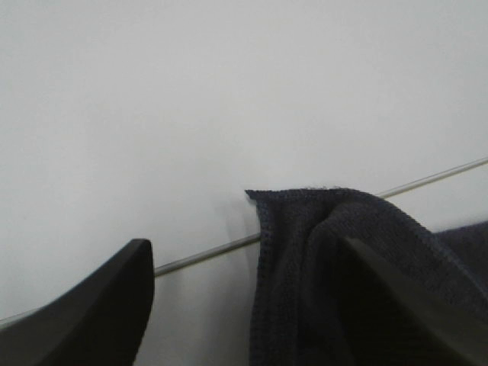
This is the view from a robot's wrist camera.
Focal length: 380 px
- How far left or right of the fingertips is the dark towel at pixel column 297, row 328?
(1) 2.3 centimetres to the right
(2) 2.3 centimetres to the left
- 1
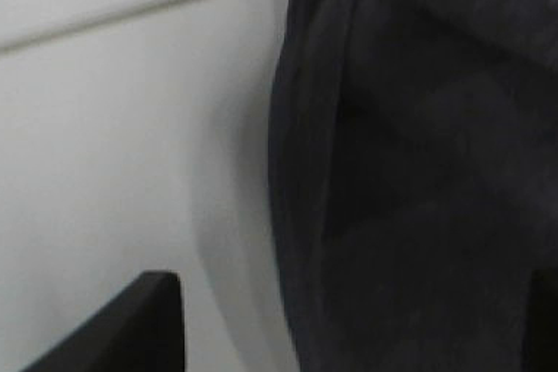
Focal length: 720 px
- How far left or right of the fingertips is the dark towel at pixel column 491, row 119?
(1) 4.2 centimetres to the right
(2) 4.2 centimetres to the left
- 1
